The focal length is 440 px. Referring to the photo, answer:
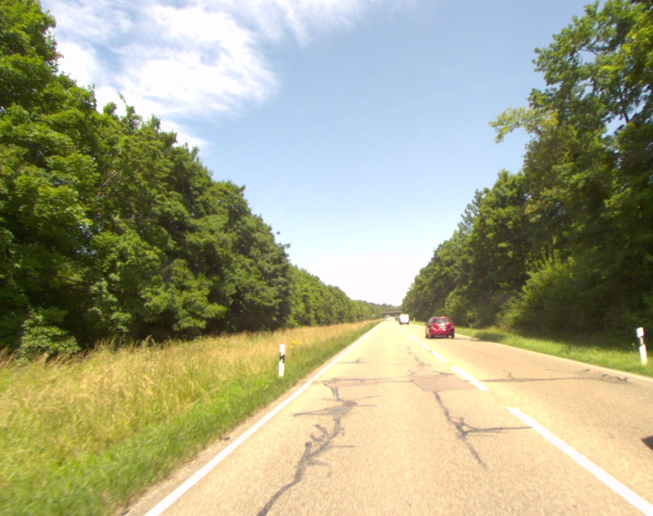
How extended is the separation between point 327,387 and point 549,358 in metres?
9.46

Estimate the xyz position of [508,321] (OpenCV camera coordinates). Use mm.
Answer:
(15433, 5240, 34736)

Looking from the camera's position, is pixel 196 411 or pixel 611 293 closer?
pixel 196 411

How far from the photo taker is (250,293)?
132 ft

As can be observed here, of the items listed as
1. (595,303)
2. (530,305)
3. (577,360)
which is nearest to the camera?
(577,360)

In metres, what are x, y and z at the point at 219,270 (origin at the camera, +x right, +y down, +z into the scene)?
(-9.04, 1.30, 40.19)

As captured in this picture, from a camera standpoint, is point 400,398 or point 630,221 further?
point 630,221

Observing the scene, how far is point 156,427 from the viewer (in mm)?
7045

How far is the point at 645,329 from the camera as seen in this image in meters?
15.7

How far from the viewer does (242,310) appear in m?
48.5

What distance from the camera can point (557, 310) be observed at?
24846mm

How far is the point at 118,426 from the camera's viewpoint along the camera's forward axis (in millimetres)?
6470

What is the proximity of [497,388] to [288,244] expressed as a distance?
123 feet

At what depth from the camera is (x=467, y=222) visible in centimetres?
6673

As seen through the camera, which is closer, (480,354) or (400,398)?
(400,398)

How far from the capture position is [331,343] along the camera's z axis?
2626 centimetres

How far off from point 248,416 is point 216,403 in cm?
264

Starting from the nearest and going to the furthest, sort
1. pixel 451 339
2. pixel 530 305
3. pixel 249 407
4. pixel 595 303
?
pixel 249 407 < pixel 595 303 < pixel 451 339 < pixel 530 305

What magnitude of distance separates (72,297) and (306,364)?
18636mm

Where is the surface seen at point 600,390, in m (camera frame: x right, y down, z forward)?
(6.23, 2.96, 8.89)

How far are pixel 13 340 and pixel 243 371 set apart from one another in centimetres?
984

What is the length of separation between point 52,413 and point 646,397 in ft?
33.9

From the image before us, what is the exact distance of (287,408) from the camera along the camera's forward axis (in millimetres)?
8151
